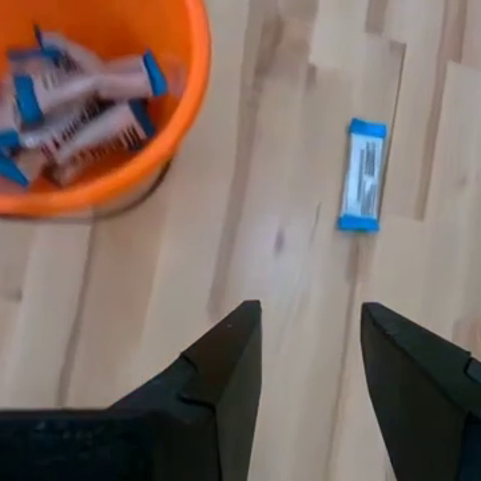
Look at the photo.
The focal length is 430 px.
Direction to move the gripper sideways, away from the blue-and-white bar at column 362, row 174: left.
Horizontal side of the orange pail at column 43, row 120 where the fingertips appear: right
